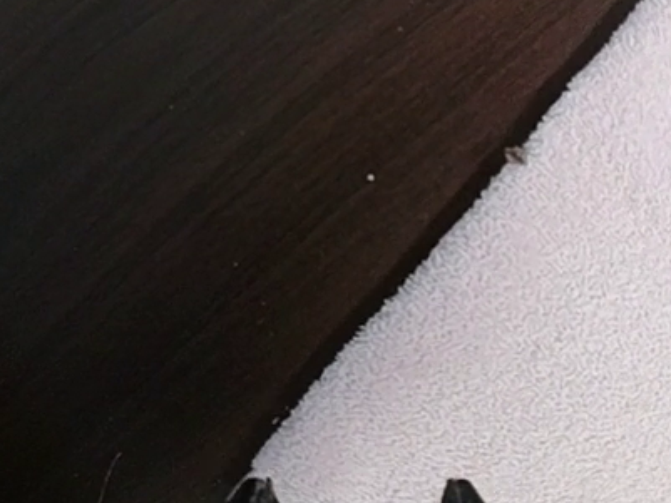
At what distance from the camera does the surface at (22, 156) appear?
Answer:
Roughly 194 millimetres from the viewpoint.
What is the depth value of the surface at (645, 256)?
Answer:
Depth: 165 millimetres.
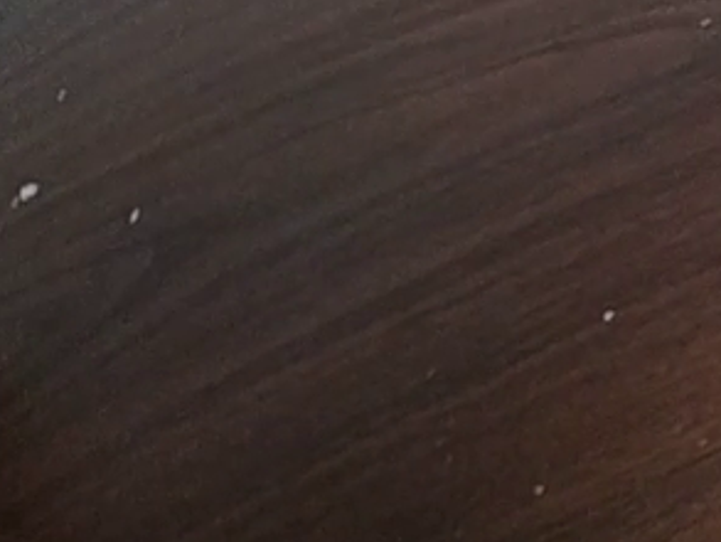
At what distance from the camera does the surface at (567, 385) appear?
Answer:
Roughly 212 millimetres from the viewpoint.
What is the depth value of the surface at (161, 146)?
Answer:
Depth: 295 millimetres.
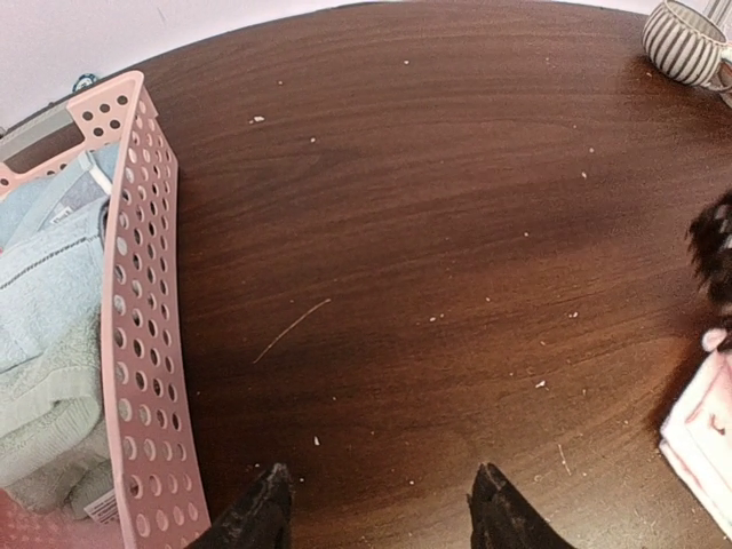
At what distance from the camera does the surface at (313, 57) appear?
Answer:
Roughly 308 millimetres from the viewpoint.
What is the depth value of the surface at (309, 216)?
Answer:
Depth: 235 millimetres.
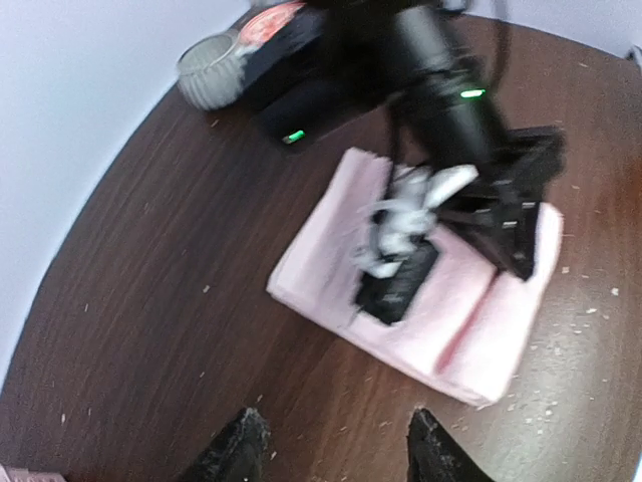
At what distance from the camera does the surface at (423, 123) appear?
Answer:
Roughly 170 millimetres from the viewpoint.
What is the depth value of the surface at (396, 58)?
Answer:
Depth: 150 millimetres.
